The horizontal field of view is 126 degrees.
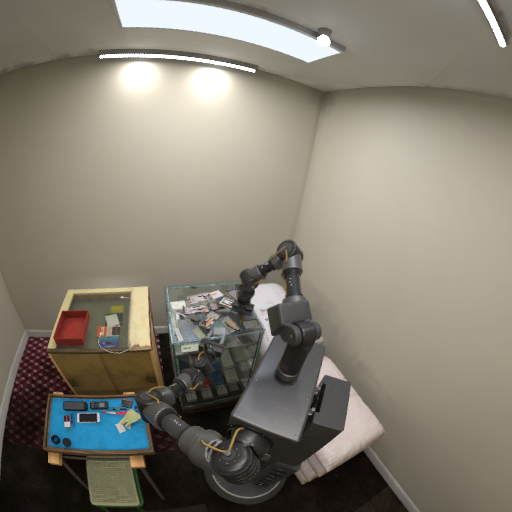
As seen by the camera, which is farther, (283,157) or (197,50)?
(283,157)

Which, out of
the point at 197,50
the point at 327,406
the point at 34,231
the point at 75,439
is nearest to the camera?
the point at 327,406

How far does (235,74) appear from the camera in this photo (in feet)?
4.627

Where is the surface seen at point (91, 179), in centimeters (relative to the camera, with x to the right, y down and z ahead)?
(-123.9, -57.6, 138.0)

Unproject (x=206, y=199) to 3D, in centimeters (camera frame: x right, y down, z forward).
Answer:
(-40.6, -46.3, 184.0)

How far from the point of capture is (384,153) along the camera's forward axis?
1283 millimetres

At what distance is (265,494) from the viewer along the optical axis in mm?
880

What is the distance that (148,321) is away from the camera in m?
1.295

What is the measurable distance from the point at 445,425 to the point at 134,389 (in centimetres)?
202.5

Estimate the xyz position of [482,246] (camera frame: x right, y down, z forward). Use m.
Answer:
(1.119, -0.047, 0.759)

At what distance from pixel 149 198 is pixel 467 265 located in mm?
2137

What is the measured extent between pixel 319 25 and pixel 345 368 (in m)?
2.285

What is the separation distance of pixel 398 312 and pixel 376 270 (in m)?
0.327

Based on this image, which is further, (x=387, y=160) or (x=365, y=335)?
(x=365, y=335)

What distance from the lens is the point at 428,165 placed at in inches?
39.56

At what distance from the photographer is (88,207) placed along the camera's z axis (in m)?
1.462

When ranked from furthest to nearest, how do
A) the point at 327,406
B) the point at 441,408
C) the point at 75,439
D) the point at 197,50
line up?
the point at 197,50, the point at 441,408, the point at 75,439, the point at 327,406

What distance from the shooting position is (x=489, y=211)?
0.706m

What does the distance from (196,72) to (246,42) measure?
0.573m

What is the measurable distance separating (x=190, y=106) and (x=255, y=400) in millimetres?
1799

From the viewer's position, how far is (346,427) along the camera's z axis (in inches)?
41.16

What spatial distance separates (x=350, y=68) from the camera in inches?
41.46

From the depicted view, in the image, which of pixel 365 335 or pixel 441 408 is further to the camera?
pixel 365 335
